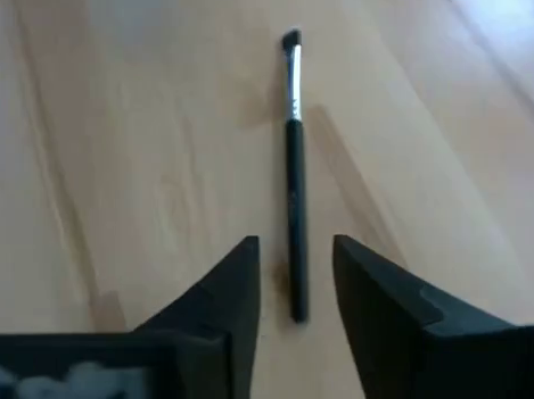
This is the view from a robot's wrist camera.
**What is the projected distance from the fingertips to the slim dark brush near [294, 171] along the approach direction? Measure in centimeters.**
5.8

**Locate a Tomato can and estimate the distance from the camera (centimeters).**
not found

